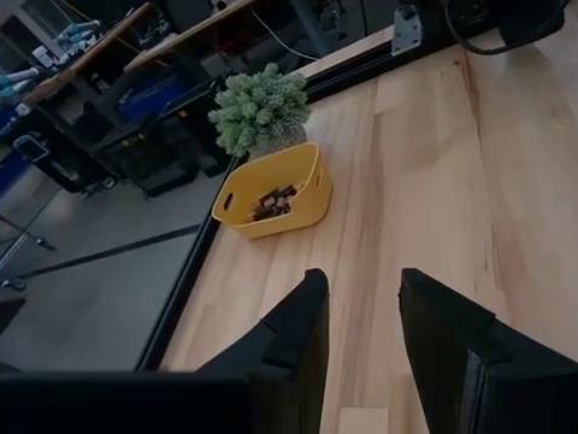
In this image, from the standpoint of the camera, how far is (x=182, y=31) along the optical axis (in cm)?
280.6

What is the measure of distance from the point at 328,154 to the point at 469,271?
302 mm

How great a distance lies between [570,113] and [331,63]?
1.568 feet

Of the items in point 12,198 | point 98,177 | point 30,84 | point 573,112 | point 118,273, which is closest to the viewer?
point 573,112

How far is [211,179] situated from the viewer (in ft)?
9.169

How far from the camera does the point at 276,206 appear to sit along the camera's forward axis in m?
0.534

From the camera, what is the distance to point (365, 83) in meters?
0.657

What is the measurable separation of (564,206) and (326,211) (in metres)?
0.257

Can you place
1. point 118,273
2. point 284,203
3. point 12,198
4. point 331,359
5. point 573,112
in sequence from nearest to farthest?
point 331,359 < point 573,112 < point 284,203 < point 118,273 < point 12,198

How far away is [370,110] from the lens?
59.3cm

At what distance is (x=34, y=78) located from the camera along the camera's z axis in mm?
3452

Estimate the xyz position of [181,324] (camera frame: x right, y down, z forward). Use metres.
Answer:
(-0.135, 0.136, 0.504)

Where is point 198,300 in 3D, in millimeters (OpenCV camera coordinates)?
(-117, 109, 518)

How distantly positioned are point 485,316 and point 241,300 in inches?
16.37

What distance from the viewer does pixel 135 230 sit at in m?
2.928

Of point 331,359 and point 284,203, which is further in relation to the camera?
point 284,203

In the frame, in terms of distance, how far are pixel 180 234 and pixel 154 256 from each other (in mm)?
204

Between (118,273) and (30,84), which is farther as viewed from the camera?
(30,84)

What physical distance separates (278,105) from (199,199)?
7.347 ft

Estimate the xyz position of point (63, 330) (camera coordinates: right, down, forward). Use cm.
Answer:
(-139.8, 70.9, 252.8)

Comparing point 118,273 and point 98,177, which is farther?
point 98,177

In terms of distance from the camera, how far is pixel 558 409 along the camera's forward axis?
0.040 m

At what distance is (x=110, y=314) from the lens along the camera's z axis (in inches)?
92.55
